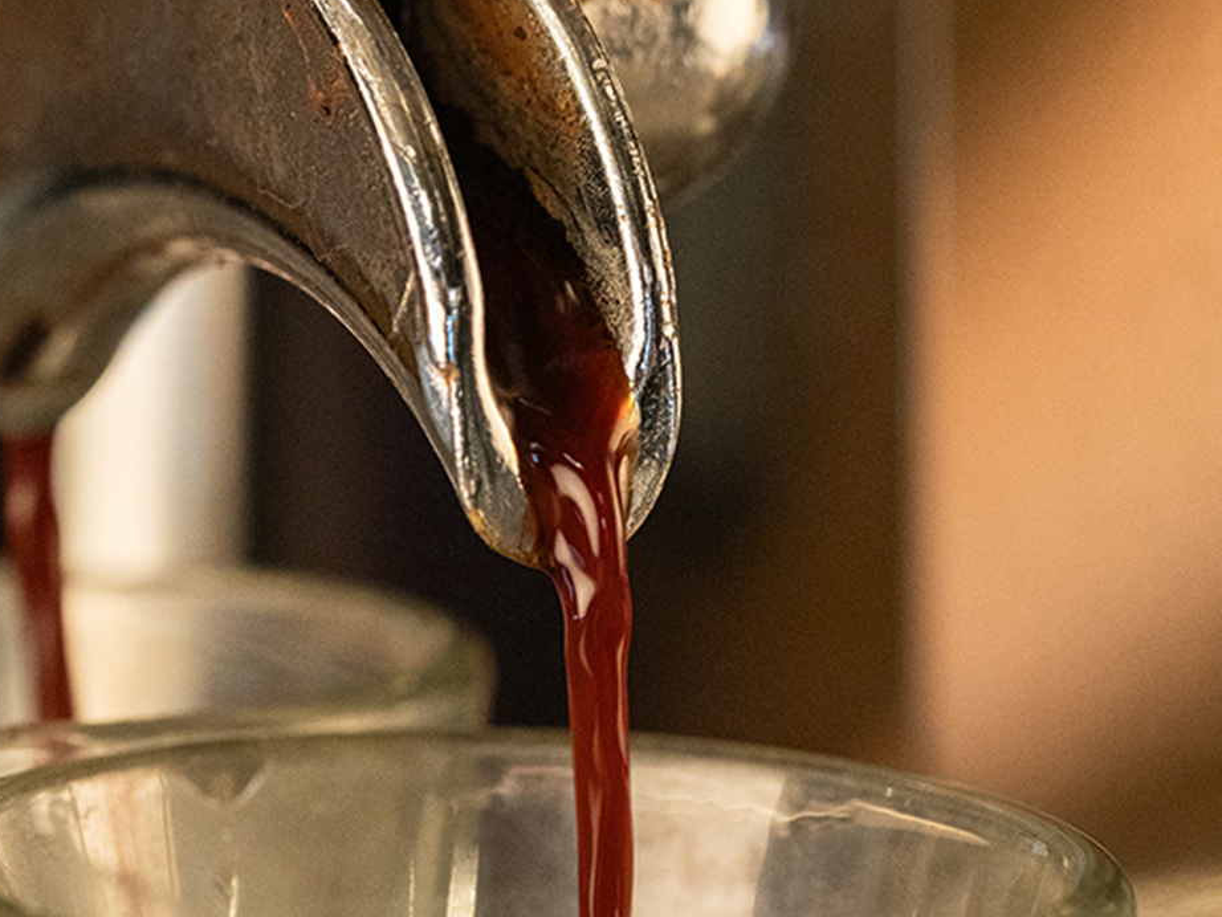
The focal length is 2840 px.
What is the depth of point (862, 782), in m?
0.153
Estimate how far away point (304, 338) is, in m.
0.247
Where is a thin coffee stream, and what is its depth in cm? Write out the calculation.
Position in the image: (37, 565)
Edge pixels: (20, 436), (57, 720)
Size in the image = √((57 − 20)² + (720 − 436)²) = 286 px
Real size ≈ 1.9 cm
Depth = focal length × real size / size in the image = 2840 × 1.9 / 286 = 18.9 cm
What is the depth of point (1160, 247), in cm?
18.3
